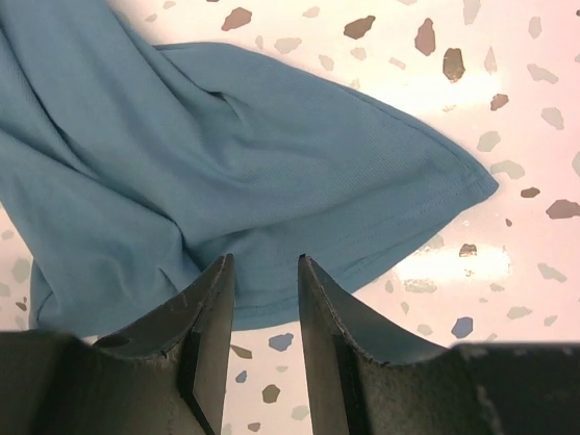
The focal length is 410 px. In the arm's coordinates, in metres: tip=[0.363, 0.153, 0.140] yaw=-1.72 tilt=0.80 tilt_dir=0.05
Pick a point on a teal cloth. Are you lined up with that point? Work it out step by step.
Teal cloth: at (139, 160)
Spot straight below the gripper: (304, 225)
Offset right in the image ≈ -0.097 m
Offset up in the image ≈ 0.042 m
Image right, in the arm's axes = (cos(yaw), sin(yaw)) = (cos(-1.72), sin(-1.72)) = (-0.149, -0.989)
Image up, in the arm's axes = (-sin(yaw), cos(yaw)) = (0.989, -0.149)
Move = offset right * image right + offset up * image up = -0.097 * (-0.149, -0.989) + 0.042 * (0.989, -0.149) = (0.056, 0.090) m
Target = tip + move = (0.363, 0.153) + (0.056, 0.090) = (0.419, 0.243) m
Distance to move = sqrt(0.056^2 + 0.090^2) = 0.106 m
Lined up (within 0.02 m)? 0.106 >= 0.02, so no
